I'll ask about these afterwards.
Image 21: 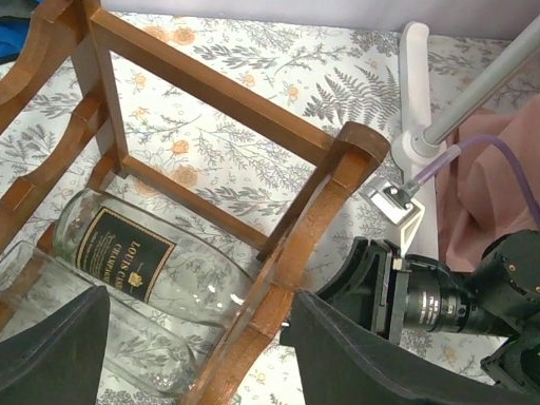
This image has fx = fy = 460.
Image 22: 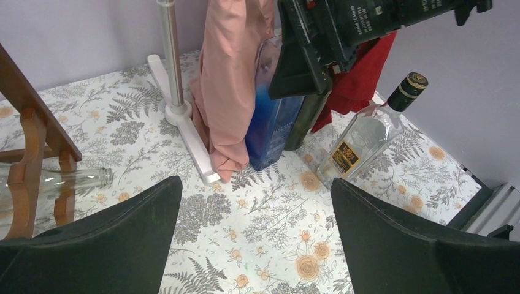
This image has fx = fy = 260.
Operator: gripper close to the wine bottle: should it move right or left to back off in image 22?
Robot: left
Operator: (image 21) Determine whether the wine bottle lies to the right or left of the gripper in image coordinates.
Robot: left
